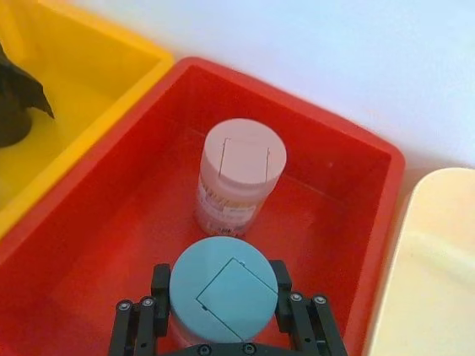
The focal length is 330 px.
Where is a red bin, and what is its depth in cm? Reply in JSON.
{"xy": [331, 167], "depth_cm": 25.9}
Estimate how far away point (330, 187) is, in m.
0.274
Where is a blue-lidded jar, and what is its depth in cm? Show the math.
Position in the image: (227, 304)
Edges: (169, 289), (277, 289)
Span in the image = 277 - 169 = 108 px
Actual span ≈ 4.7 cm
Distance from the camera = focal length * actual span / span in the image = 330 * 4.7 / 108 = 14.4 cm
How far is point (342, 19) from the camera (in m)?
0.203
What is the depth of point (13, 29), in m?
0.300
